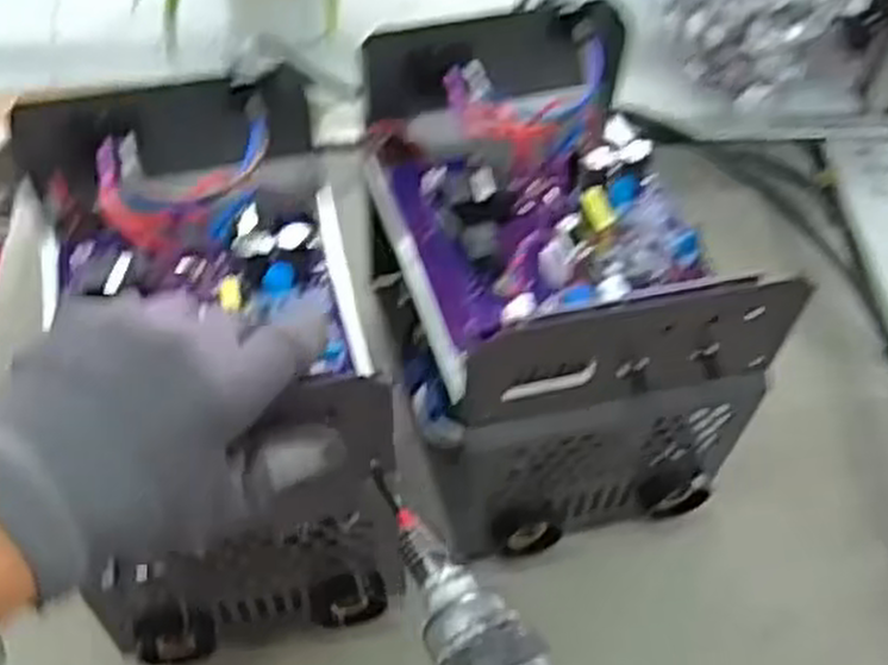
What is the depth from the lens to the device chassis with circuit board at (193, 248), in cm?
47.6
